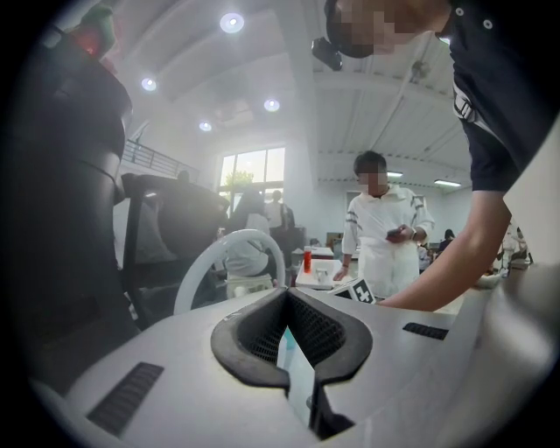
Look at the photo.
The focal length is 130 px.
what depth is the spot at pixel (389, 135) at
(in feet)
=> 5.9ft
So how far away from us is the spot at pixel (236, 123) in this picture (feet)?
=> 14.5ft
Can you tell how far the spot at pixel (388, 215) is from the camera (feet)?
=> 2.3ft
